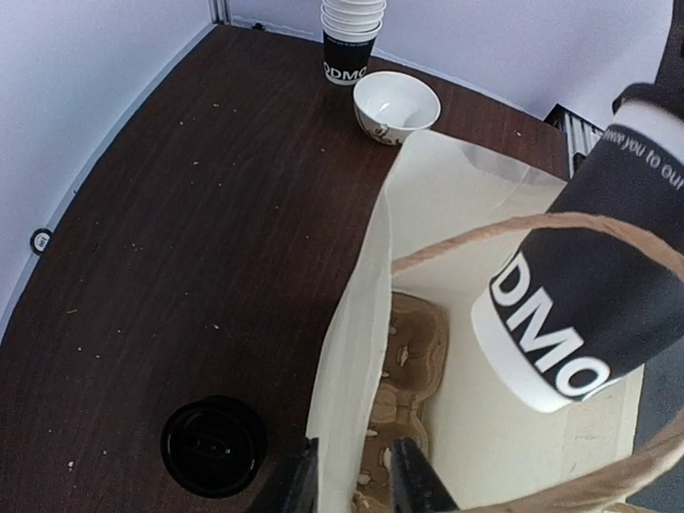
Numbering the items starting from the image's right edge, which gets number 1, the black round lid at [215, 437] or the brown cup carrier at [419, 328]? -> the brown cup carrier
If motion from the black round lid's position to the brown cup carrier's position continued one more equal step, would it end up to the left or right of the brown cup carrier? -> right
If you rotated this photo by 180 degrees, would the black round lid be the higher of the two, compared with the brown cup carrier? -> yes
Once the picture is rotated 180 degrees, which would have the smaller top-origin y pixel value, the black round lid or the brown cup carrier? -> the black round lid
